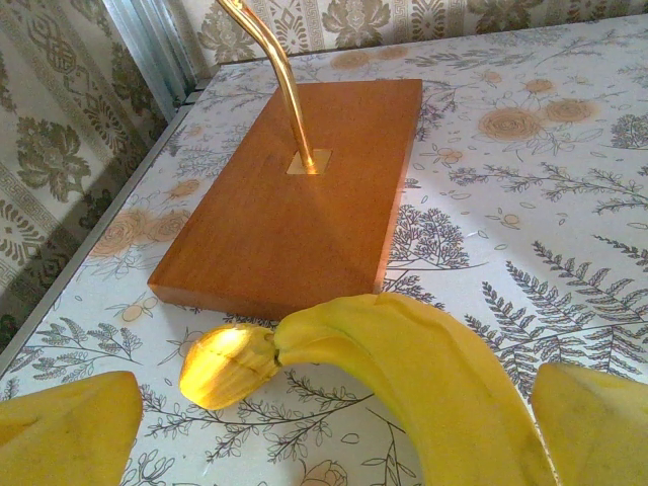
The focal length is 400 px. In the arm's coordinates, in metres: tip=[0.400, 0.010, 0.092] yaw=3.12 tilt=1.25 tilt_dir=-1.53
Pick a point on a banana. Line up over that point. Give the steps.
Banana: pixel (405, 370)
Where the gripper would land: (367, 476)
Offset right in the picture: about 0.017 m
Offset up in the picture: about 0.010 m
Picture right, in the arm's axes = (cos(yaw), sin(yaw)) = (cos(3.12), sin(3.12)) = (-1.000, 0.022)
Picture up, in the arm's axes = (-sin(yaw), cos(yaw)) = (-0.022, -1.000)
Move = offset right * picture right + offset up * picture up = 0.017 * (-1.000, 0.022) + 0.010 * (-0.022, -1.000) = (-0.017, -0.010) m
New position = tip + move = (0.400, 0.010) + (-0.017, -0.010) = (0.383, 0.000) m
Length of the move = sqrt((-0.017)^2 + (-0.010)^2) = 0.01972 m
Lined up before moving (within 0.02 m)? 0.01972 < 0.02, so yes
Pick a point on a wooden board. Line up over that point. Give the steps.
Wooden board: pixel (295, 192)
Where the gripper would land: (367, 476)
Offset right in the picture: about -0.030 m
Offset up in the picture: about 0.145 m
Picture right, in the arm's axes = (cos(yaw), sin(yaw)) = (cos(3.12), sin(3.12)) = (-1.000, 0.022)
Picture up, in the arm's axes = (-sin(yaw), cos(yaw)) = (-0.022, -1.000)
Move = offset right * picture right + offset up * picture up = -0.030 * (-1.000, 0.022) + 0.145 * (-0.022, -1.000) = (0.027, -0.146) m
New position = tip + move = (0.400, 0.010) + (0.027, -0.146) = (0.427, -0.136) m
Length of the move = sqrt(0.027^2 + (-0.146)^2) = 0.148 m
Lined up before moving (within 0.02 m)? 0.148 >= 0.02, so no
